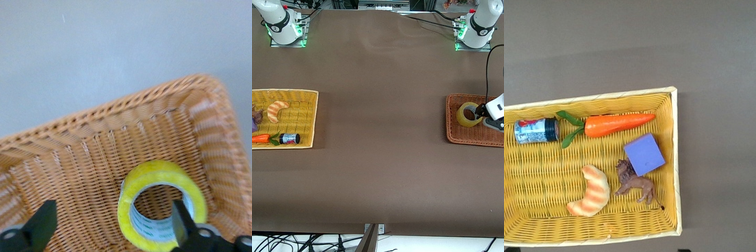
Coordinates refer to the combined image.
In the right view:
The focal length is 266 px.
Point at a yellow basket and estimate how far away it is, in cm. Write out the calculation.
Position in the image: (578, 101)
Opposite edges: (572, 99), (589, 244)
Apparent span = √((589 − 572)² + (244 − 99)²) = 146 px
Physical span ≈ 28.8 cm
Depth = focal length × physical span ÷ apparent span = 266 × 28.8 ÷ 146 = 52.5 cm
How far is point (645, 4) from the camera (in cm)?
51.3
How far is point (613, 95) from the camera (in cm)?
48.1
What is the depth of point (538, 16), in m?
0.522
